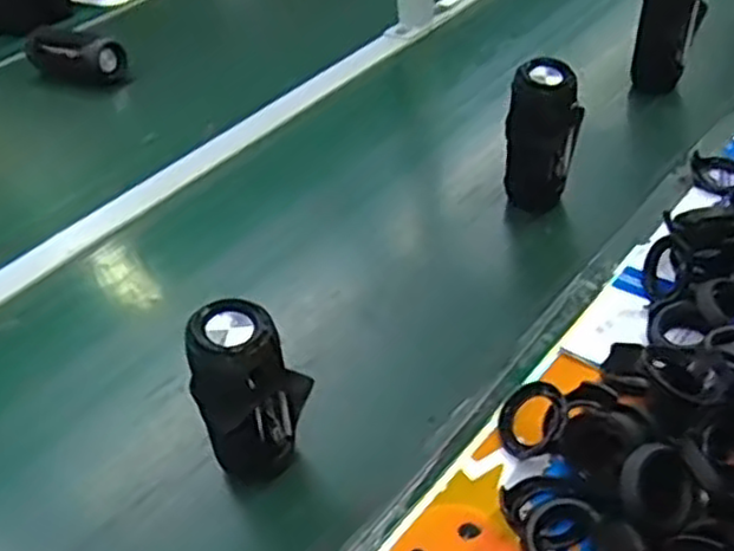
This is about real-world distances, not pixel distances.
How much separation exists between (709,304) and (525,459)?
0.22 metres

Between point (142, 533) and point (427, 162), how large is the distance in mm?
927

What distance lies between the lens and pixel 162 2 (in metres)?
1.45

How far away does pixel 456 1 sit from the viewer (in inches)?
56.12

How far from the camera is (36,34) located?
1.35m

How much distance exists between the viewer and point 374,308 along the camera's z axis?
0.85 meters

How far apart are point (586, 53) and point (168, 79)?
68.7 centimetres

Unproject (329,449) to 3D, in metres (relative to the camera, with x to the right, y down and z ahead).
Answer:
(-0.033, 0.159, 0.734)

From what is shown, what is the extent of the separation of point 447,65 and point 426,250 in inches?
12.47

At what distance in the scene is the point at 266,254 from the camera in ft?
3.87

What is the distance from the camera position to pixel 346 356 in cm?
80.9

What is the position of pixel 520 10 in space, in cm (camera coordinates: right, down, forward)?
(23.4, -39.2, 129.6)

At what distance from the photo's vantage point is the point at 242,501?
2.140ft

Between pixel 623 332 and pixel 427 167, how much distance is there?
2.424ft

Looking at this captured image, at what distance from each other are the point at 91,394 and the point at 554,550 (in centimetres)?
66.2

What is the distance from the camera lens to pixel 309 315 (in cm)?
82.6

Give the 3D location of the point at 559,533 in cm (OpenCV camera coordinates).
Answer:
(13.9, 18.6, 56.9)

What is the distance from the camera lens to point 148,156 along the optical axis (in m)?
1.41
